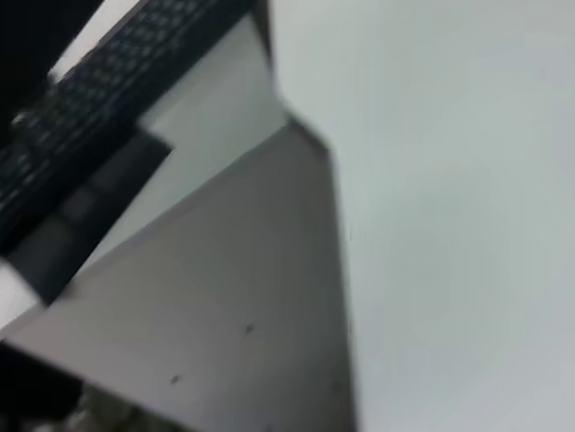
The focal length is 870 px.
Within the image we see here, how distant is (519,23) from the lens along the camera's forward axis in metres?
0.315

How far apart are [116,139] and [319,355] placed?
30.8cm

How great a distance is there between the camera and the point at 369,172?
32.5cm

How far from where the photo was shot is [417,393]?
10.50 inches

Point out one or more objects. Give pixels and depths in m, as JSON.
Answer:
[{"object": "keyboard", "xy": [92, 118], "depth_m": 0.833}]

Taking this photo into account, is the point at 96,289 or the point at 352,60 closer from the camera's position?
the point at 352,60

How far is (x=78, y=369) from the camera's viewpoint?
2.777 feet

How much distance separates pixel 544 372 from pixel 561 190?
0.060 meters

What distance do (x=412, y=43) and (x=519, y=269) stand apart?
4.66 inches

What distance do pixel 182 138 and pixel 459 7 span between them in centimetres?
47.1

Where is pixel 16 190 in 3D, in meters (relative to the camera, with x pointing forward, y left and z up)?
(0.842, 0.252, 0.024)

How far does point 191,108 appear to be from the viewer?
2.610ft

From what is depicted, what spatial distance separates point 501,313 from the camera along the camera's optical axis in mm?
262

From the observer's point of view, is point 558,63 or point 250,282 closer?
point 558,63

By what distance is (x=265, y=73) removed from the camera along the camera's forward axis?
2.475 feet

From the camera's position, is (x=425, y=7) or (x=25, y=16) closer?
(x=425, y=7)

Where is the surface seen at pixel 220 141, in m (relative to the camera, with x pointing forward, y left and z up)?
(0.749, 0.057, 0.064)

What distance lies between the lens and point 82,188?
81.6cm
